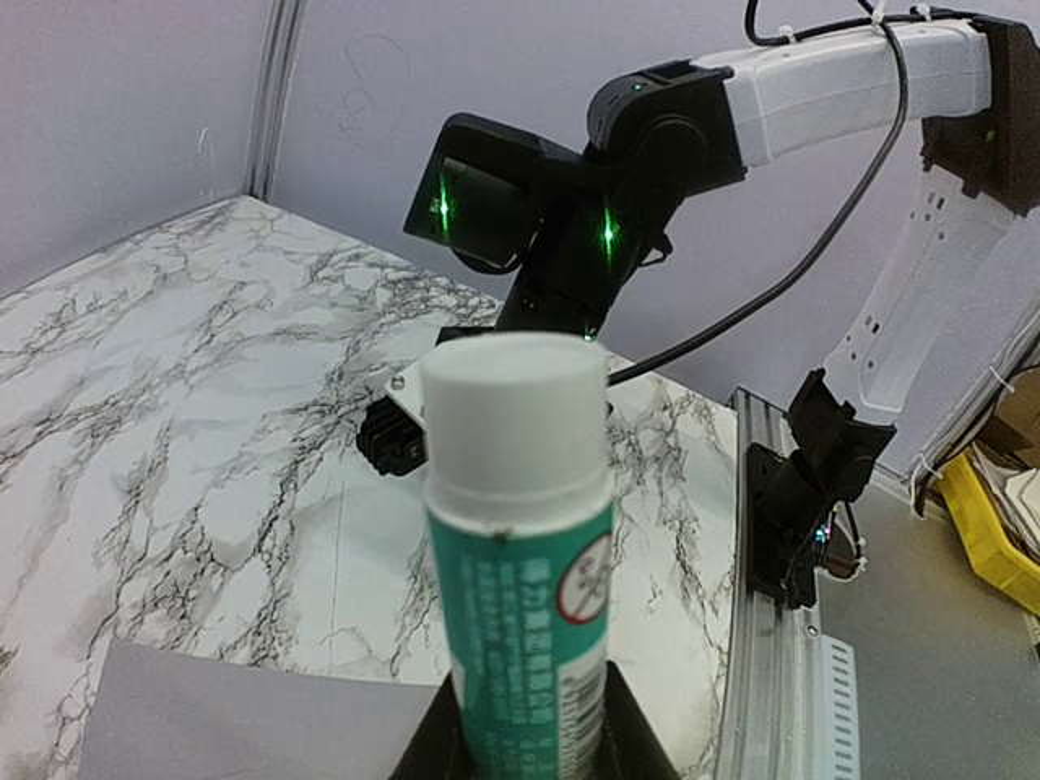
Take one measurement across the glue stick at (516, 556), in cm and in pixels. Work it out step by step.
Real size ≈ 1.7 cm
Edges: (436, 560), (612, 553)
Apparent size = √((612 - 436)² + (560 - 553)²) = 176 px
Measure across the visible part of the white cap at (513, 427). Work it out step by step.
Real size ≈ 1.5 cm
Edges: (427, 428), (606, 426)
Apparent size = √((606 - 427)² + (428 - 426)²) = 179 px
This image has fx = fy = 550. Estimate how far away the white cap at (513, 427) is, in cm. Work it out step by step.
Depth = focal length × real size / apparent size = 550 × 1.5 / 179 = 4.6 cm
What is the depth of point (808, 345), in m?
0.605
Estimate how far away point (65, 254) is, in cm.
43.7
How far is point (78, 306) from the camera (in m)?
0.387
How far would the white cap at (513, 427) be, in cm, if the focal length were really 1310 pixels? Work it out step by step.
Depth = focal length × real size / apparent size = 1310 × 1.5 / 179 = 11.0 cm
